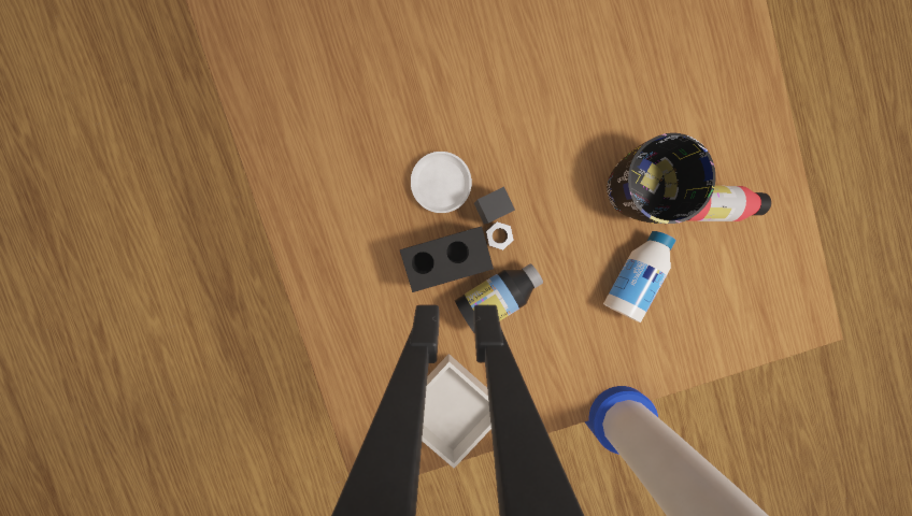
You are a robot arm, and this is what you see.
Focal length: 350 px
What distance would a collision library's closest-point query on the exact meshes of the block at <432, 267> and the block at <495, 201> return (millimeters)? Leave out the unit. 11
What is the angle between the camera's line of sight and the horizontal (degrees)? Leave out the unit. 86
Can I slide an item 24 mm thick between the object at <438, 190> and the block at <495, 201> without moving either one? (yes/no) No
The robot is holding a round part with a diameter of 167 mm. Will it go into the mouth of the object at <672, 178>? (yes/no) No
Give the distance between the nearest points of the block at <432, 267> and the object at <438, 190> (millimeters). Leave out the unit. 29
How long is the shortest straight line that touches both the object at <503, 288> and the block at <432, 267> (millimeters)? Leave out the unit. 13
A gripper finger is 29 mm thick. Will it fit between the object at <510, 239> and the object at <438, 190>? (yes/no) Yes
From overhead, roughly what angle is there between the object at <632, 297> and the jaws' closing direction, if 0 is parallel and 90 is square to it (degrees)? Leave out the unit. 62
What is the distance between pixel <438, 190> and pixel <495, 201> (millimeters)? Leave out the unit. 85
